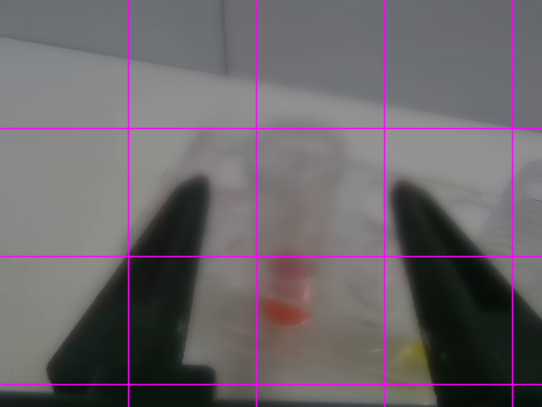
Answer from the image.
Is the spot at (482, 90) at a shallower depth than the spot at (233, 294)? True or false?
False
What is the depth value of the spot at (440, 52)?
~305 mm
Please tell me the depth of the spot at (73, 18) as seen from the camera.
~383 mm
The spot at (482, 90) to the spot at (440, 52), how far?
~50 mm
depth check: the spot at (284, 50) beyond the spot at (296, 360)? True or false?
True
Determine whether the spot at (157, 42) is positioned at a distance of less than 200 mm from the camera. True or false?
False
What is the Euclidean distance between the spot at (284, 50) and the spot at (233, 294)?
~239 mm
